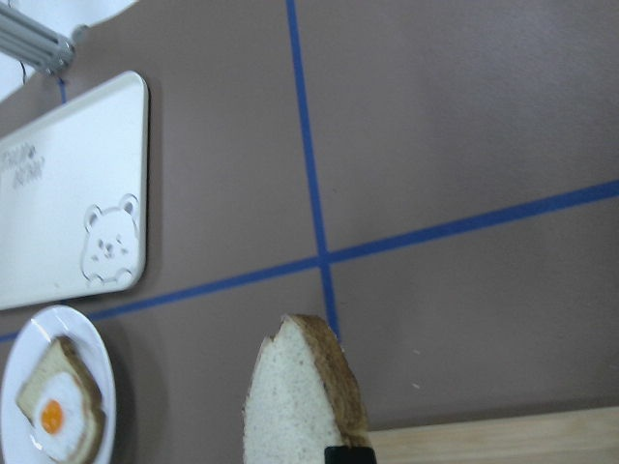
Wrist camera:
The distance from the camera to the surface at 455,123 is 36 centimeters.
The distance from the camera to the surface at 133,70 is 61 centimeters.
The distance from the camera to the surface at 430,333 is 34 centimeters.
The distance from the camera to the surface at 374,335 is 36 centimeters.
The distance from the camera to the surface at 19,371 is 55 centimeters.
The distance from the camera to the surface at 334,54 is 43 centimeters.
